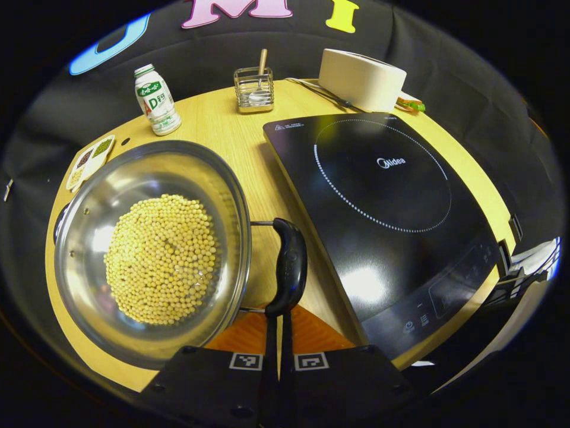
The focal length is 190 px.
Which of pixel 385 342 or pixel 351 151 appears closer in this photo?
pixel 385 342

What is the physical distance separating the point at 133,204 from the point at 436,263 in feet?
1.247

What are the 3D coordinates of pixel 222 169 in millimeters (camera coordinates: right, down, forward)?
(-59, -48, 171)

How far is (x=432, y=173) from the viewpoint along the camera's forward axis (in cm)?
19.8

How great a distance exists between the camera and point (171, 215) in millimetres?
205

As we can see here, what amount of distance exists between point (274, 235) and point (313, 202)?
0.064 metres

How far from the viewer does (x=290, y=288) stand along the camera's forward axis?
108 millimetres

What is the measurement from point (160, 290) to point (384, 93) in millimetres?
541

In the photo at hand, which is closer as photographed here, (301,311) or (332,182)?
(301,311)

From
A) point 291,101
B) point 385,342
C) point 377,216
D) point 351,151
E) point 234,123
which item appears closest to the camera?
point 385,342

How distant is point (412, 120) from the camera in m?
0.370

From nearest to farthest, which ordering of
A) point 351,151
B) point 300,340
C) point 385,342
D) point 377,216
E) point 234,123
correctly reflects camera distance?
point 300,340, point 385,342, point 377,216, point 351,151, point 234,123

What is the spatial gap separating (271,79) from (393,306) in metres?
0.424

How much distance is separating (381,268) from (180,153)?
0.823 ft

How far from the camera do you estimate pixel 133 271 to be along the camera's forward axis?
167mm

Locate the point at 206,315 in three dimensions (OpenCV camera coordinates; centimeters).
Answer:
(-7.6, 11.3, 15.0)

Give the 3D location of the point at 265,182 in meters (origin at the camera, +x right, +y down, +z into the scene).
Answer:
(-0.026, -0.047, 0.246)

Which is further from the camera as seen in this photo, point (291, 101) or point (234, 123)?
point (291, 101)

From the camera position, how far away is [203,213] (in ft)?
0.675

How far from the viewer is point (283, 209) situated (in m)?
0.224

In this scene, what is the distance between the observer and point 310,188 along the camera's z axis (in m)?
0.183

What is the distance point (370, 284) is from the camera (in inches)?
5.40

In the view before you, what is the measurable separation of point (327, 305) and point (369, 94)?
43.5cm
